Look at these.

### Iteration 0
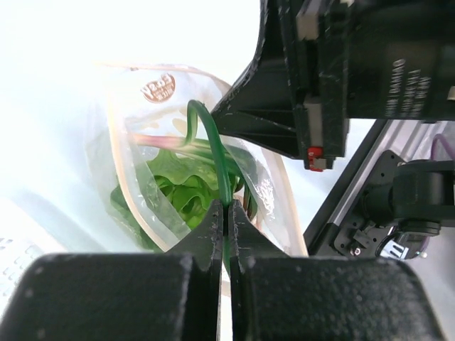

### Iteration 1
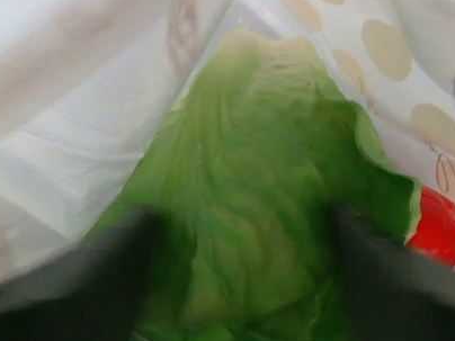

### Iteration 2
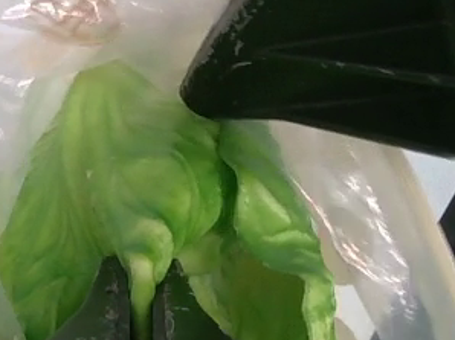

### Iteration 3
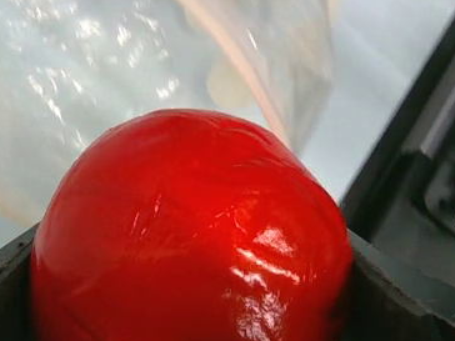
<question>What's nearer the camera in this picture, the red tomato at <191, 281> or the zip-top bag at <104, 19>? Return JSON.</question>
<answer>{"result": "red tomato"}</answer>
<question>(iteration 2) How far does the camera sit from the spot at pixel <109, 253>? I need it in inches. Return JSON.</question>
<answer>{"result_in": 5.3}</answer>
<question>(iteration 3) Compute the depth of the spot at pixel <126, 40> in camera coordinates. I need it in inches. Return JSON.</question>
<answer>{"result_in": 10.4}</answer>
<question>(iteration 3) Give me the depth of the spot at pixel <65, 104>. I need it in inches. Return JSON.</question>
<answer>{"result_in": 9.8}</answer>
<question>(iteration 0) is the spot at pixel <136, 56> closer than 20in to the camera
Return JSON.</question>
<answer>{"result": true}</answer>
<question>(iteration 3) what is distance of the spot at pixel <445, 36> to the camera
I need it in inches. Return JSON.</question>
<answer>{"result_in": 13.8}</answer>
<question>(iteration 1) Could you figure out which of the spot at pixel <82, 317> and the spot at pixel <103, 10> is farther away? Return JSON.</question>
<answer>{"result": "spot at pixel <103, 10>"}</answer>
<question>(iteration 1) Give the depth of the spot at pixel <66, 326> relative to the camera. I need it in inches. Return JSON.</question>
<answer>{"result_in": 3.1}</answer>
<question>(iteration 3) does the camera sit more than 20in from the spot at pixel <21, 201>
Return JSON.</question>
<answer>{"result": false}</answer>
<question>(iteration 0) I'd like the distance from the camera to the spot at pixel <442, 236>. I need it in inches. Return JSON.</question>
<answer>{"result_in": 18.0}</answer>
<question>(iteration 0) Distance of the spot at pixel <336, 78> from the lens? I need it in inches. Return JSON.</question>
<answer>{"result_in": 4.5}</answer>
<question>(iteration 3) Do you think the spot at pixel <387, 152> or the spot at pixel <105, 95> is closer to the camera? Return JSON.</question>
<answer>{"result": "spot at pixel <105, 95>"}</answer>
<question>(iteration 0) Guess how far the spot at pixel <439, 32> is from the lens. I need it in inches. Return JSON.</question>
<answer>{"result_in": 4.1}</answer>
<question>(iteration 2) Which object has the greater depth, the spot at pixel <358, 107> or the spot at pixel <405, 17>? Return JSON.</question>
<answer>{"result": "spot at pixel <358, 107>"}</answer>
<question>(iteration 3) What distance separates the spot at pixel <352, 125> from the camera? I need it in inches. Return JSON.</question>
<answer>{"result_in": 12.5}</answer>
